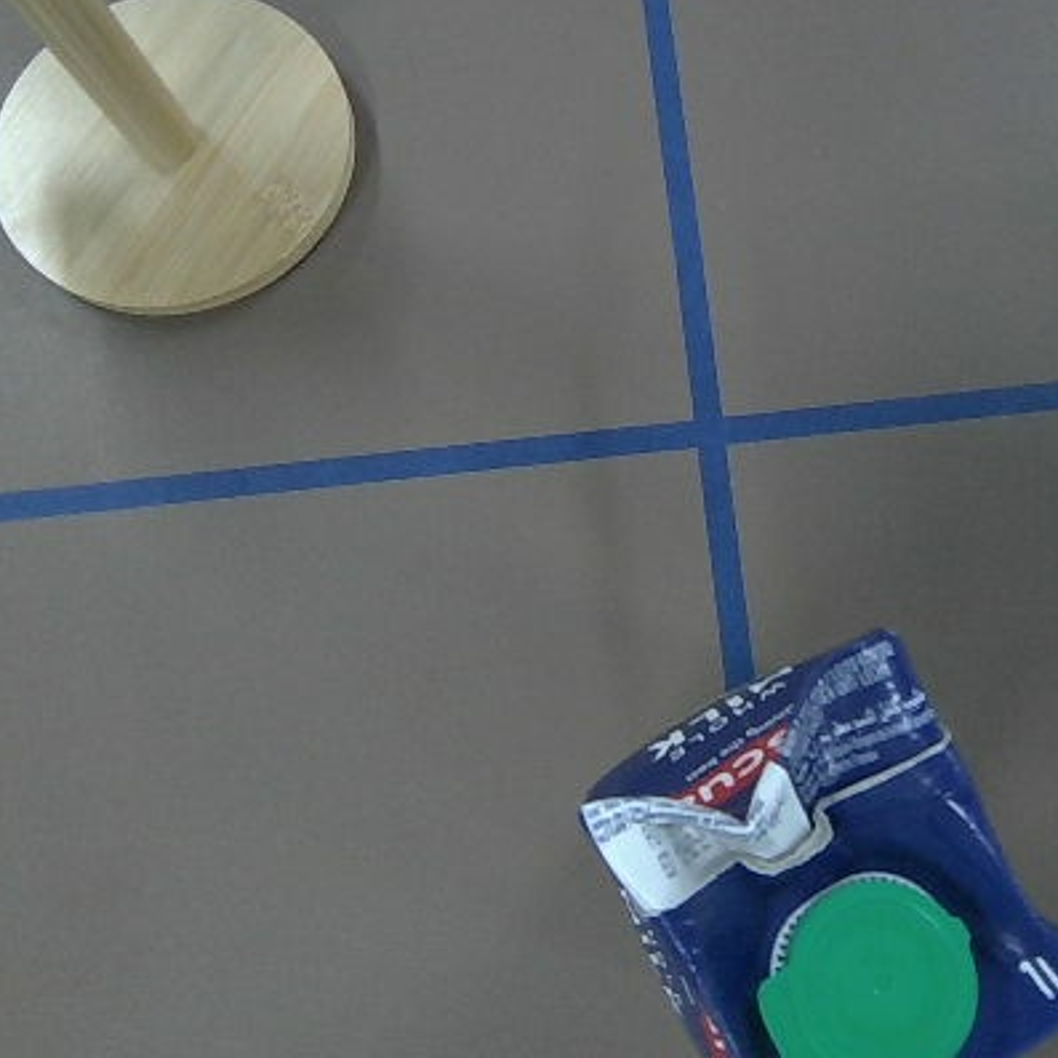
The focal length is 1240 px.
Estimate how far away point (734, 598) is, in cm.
41.0
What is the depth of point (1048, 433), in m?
0.427
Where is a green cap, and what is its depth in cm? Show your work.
Location: (872, 979)
Edges: (776, 967), (974, 967)
Size in pixels = 974 - 776 = 198 px
Actual size ≈ 3.1 cm
Distance from the camera = focal length · actual size / size in pixels = 1240 · 3.1 / 198 = 19.4 cm
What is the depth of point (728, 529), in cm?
41.6
